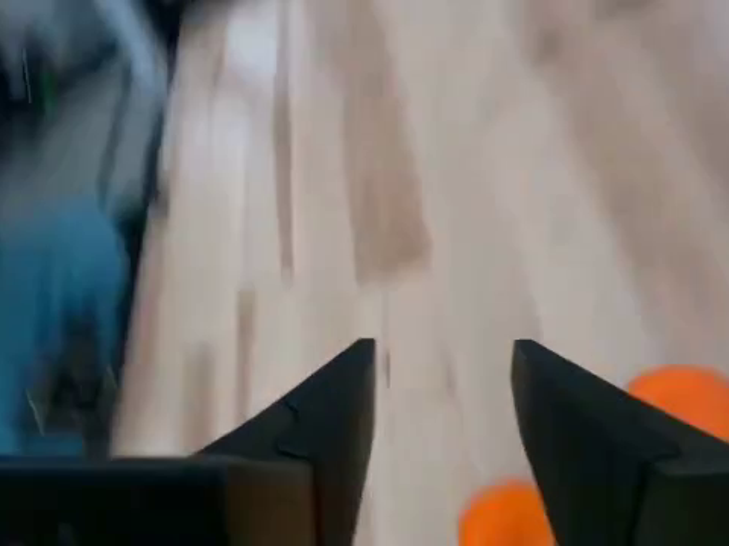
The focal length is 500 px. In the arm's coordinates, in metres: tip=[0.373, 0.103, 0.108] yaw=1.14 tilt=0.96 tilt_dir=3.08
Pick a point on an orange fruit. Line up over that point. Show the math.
Orange fruit: pixel (682, 389)
Going straight down, the gripper lands at: (558, 449)
Gap right in the picture: about 0.048 m
Gap up in the picture: about 0.011 m
Picture right, in the arm's axes = (cos(yaw), sin(yaw)) = (cos(1.14), sin(1.14)) = (0.418, 0.909)
Picture up, in the arm's axes = (-sin(yaw), cos(yaw)) = (-0.909, 0.418)
Move = gap right * picture right + gap up * picture up = 0.048 * (0.418, 0.909) + 0.011 * (-0.909, 0.418) = (0.010, 0.048) m
New position = tip + move = (0.373, 0.103) + (0.010, 0.048) = (0.383, 0.151) m
Distance to move = sqrt(0.010^2 + 0.048^2) = 0.049 m
Lined up before the move (within 0.02 m)? 0.049 >= 0.02, so no
